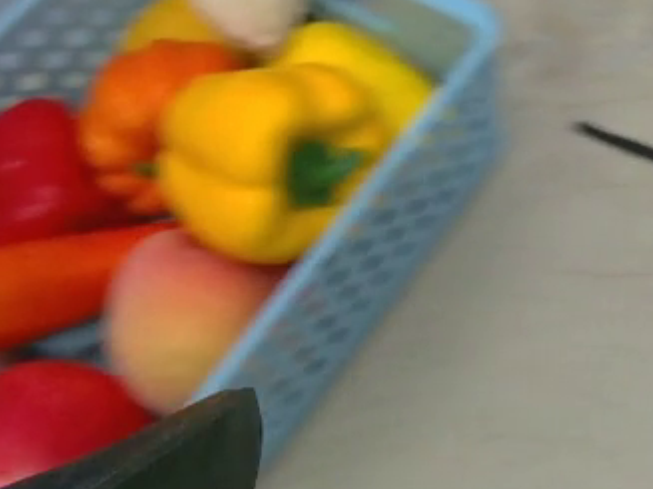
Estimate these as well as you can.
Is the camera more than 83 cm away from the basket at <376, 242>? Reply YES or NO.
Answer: NO
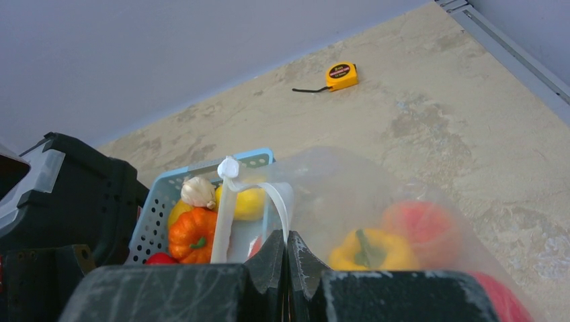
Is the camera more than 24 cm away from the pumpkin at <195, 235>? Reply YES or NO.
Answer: YES
